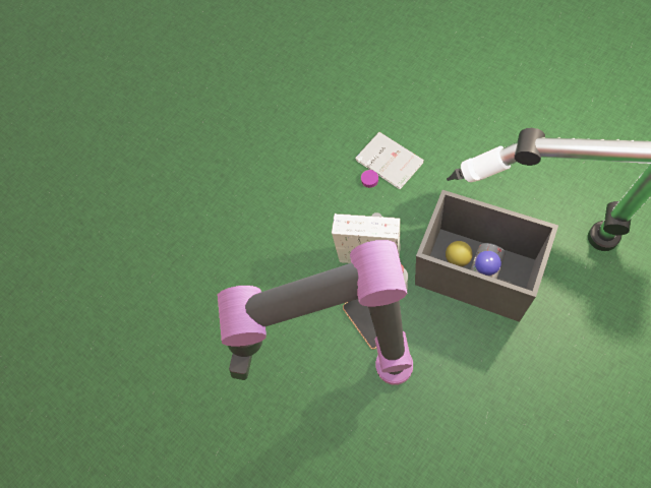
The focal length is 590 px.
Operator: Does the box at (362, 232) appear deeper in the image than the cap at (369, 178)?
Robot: No.
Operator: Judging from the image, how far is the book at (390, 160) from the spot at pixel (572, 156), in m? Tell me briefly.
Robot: I'd say 0.60 m.
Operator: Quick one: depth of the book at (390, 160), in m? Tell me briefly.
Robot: Close to 1.84 m.
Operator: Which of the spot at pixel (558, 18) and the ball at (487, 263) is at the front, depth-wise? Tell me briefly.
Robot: The ball at (487, 263) is closer.
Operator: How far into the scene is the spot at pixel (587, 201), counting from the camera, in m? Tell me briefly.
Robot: Roughly 1.72 m.
